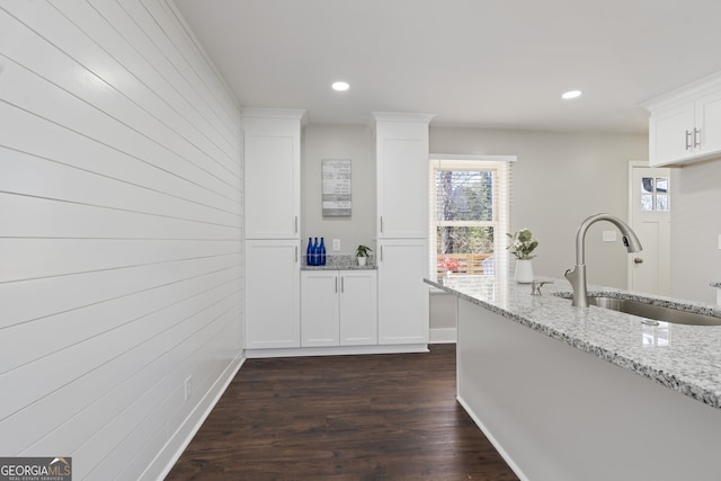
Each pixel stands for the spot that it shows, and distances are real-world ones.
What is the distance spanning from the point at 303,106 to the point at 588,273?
13.1ft

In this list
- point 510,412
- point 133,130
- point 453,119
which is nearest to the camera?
point 133,130

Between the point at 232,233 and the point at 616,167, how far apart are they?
15.2 ft

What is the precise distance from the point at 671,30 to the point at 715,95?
1139mm

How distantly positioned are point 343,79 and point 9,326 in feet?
8.60

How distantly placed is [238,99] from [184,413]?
8.73 feet

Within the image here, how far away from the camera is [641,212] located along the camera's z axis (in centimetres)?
426

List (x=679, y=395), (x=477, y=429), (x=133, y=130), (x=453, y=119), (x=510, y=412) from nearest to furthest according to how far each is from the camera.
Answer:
(x=679, y=395)
(x=133, y=130)
(x=510, y=412)
(x=477, y=429)
(x=453, y=119)

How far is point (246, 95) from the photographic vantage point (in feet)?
10.3

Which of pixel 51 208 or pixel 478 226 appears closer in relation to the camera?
pixel 51 208

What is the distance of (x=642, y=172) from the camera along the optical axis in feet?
14.1

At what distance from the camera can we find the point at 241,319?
3408 mm

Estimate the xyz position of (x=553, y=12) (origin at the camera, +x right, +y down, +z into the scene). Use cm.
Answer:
(113, -134, 201)

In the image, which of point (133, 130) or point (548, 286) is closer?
point (133, 130)

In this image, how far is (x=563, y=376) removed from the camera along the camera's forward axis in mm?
1433

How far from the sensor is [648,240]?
4.22 metres

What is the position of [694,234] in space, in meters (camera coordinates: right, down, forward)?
(3.25, -0.05, 3.32)

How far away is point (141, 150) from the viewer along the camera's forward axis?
1.57 meters

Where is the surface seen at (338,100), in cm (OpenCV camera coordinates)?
(-21, -134, 328)

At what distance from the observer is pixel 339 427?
86.7 inches

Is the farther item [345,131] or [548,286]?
[345,131]

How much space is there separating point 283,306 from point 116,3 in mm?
2699

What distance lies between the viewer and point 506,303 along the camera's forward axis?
1496mm
